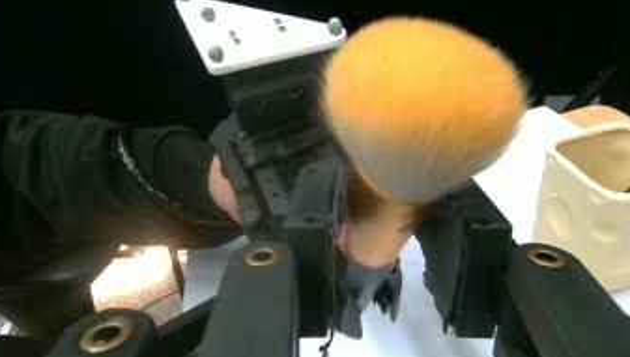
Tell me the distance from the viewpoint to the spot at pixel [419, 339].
12.6 inches
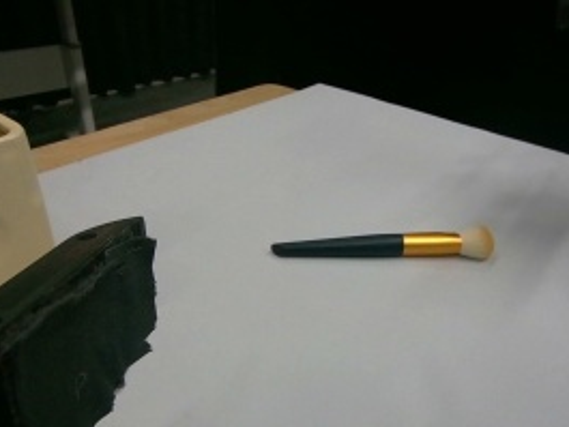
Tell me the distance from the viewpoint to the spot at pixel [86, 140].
21.8 inches
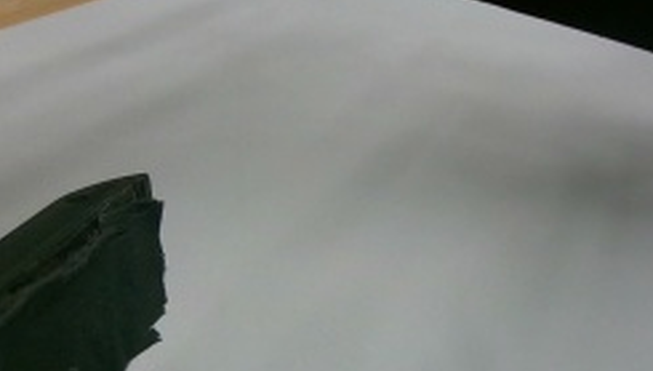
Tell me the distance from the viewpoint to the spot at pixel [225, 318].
9.7 inches
